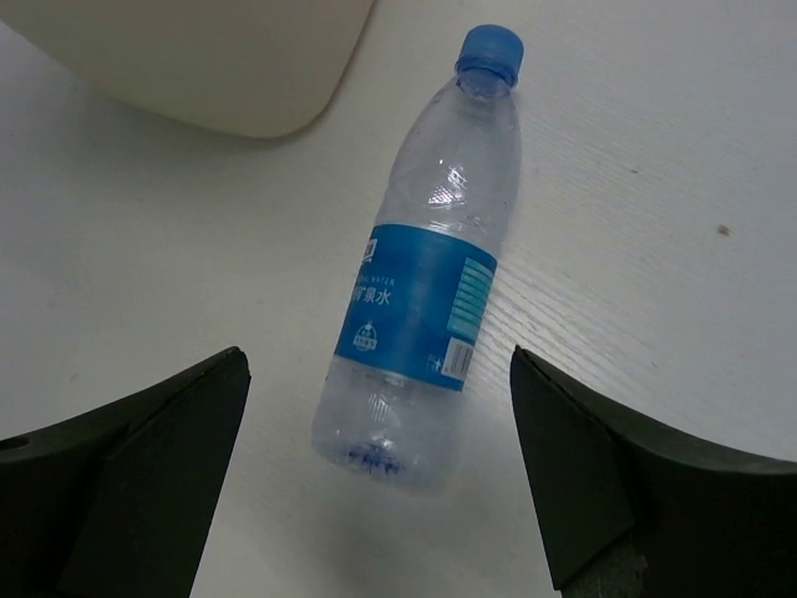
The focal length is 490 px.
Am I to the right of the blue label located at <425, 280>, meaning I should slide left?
nope

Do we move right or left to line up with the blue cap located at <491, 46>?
right

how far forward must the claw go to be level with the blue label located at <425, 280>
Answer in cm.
5.8

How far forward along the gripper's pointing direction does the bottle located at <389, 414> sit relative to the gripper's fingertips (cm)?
1.4

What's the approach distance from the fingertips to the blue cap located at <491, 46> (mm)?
170

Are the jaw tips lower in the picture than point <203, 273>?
yep

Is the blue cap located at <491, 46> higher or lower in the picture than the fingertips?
higher

